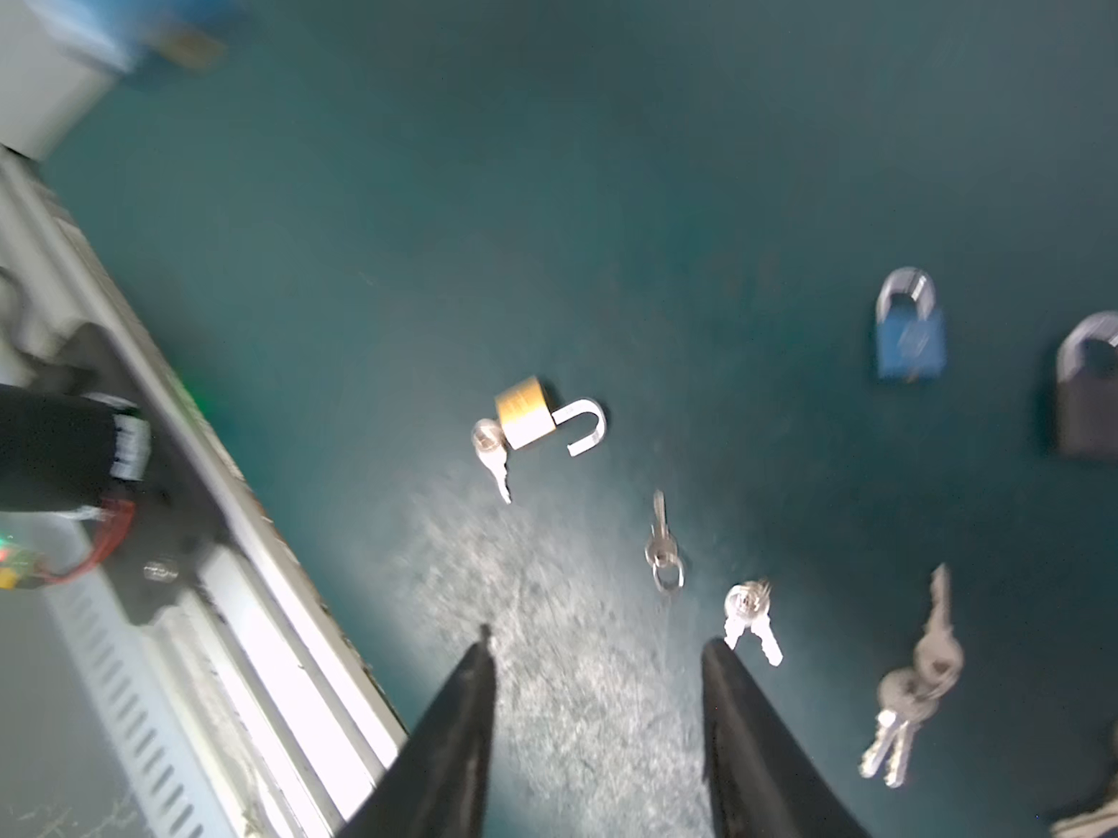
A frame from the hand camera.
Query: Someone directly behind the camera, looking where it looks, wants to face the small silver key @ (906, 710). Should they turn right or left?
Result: Right.
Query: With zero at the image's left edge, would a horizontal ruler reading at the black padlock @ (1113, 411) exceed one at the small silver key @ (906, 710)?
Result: Yes.
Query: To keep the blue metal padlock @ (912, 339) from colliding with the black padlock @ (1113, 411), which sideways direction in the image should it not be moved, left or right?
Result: Right.
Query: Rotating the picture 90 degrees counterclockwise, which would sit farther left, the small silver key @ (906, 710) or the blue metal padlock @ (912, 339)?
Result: The blue metal padlock.
